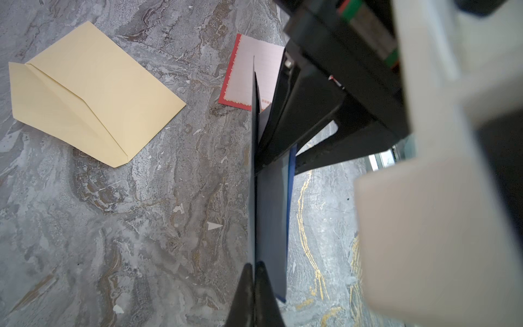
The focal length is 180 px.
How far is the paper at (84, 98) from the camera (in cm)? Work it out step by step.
Real span ≈ 15.0 cm
Opposite edges: (53, 135), (124, 52)
Apparent span = √((124 − 53)² + (135 − 52)²) = 109 px
Depth = focal length × real span / apparent span = 180 × 15.0 / 109 = 24.8 cm
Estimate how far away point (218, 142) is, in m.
0.259
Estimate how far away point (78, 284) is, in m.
0.208
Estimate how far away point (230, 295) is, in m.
0.215
